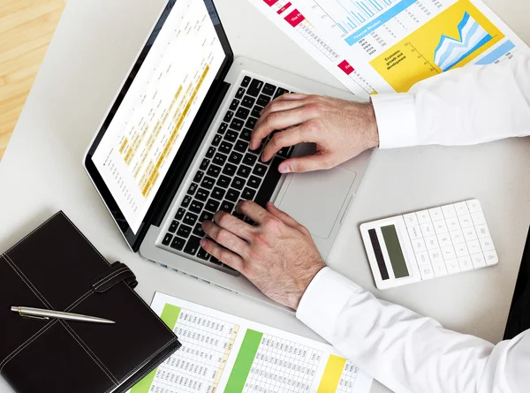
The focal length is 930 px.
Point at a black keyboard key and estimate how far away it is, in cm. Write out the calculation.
Location: (268, 183)
Edge pixels: (260, 205), (279, 157)
Apparent size = sqrt((279 - 260)^2 + (205 - 157)^2) = 52 px
Physical size: about 7.3 cm
Depth = focal length * physical size / apparent size = 930 * 7.3 / 52 = 130.6 cm
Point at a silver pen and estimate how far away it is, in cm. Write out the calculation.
Location: (56, 315)
Edge pixels: (11, 310), (115, 322)
Apparent size = sqrt((115 - 11)^2 + (322 - 310)^2) = 105 px
Physical size: about 13.3 cm
Depth = focal length * physical size / apparent size = 930 * 13.3 / 105 = 117.8 cm
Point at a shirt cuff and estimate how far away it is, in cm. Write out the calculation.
Location: (325, 301)
Edge pixels: (312, 329), (337, 273)
Apparent size = sqrt((337 - 312)^2 + (329 - 273)^2) = 61 px
Physical size: about 8.3 cm
Depth = focal length * physical size / apparent size = 930 * 8.3 / 61 = 126.5 cm
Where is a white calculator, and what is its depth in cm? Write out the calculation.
Location: (427, 244)
Edge pixels: (367, 254), (489, 235)
Apparent size = sqrt((489 - 367)^2 + (254 - 235)^2) = 123 px
Physical size: about 17.0 cm
Depth = focal length * physical size / apparent size = 930 * 17.0 / 123 = 128.5 cm
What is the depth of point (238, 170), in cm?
132.8
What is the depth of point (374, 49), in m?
1.41
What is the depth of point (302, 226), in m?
1.28
